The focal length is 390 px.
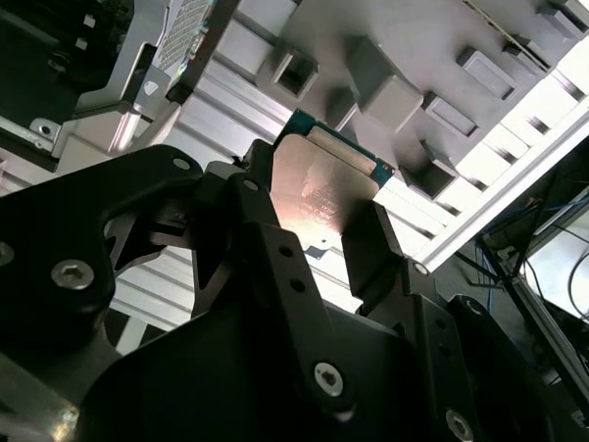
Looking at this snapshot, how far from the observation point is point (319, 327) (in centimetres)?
7.1

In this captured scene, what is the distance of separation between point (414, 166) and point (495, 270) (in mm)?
973

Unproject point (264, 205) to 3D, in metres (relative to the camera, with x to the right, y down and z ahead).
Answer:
(-0.008, -0.004, 0.103)

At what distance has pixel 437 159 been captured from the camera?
1.172ft

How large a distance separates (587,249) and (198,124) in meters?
1.494

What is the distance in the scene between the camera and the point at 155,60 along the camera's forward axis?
210mm

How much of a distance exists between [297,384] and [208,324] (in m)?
0.020

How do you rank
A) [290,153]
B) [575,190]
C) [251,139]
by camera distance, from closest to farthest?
[290,153]
[251,139]
[575,190]

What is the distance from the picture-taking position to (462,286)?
1.685 meters

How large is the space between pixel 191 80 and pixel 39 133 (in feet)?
0.517

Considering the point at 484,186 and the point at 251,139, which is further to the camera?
the point at 484,186

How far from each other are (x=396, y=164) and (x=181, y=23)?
25.4cm

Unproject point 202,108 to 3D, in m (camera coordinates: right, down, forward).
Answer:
(-0.090, -0.110, 0.376)

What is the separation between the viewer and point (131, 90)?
0.215m

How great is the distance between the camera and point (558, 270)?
1418 mm

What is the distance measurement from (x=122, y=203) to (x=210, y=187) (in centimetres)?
3.0

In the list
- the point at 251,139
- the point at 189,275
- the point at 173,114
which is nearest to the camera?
the point at 173,114

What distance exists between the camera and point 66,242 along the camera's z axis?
68mm

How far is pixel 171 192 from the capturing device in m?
0.098

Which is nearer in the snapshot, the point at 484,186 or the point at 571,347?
the point at 484,186

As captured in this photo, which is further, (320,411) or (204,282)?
(204,282)

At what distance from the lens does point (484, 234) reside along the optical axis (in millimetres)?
1364

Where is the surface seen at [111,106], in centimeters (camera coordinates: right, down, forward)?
(-10.3, -6.4, 21.4)
